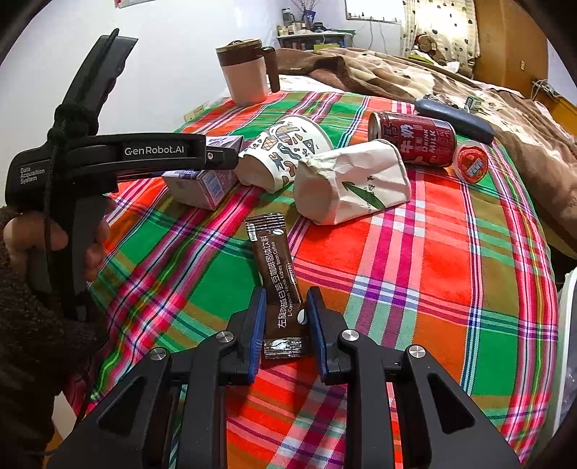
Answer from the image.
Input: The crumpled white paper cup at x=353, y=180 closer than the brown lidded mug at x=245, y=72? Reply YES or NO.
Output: YES
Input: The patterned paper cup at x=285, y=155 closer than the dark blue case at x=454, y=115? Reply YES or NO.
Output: YES
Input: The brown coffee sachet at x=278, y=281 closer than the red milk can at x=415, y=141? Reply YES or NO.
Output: YES
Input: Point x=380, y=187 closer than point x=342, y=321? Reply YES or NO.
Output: NO
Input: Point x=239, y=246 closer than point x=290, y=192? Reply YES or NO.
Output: YES
